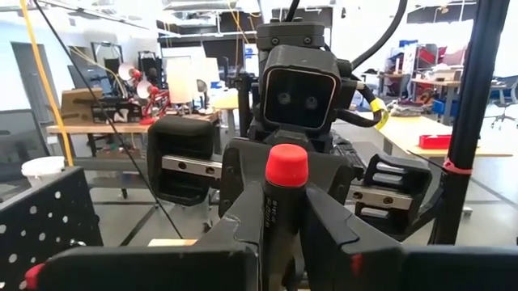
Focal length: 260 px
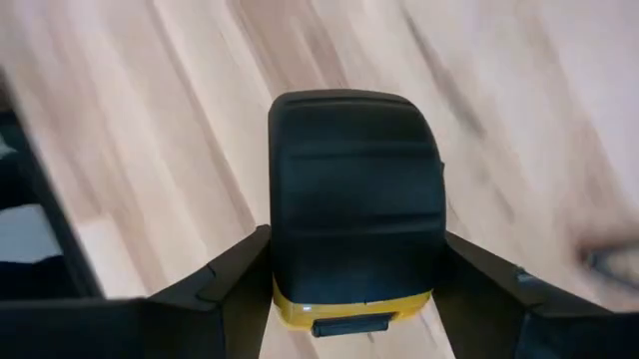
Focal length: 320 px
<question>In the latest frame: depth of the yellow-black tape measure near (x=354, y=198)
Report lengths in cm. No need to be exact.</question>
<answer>8 cm</answer>
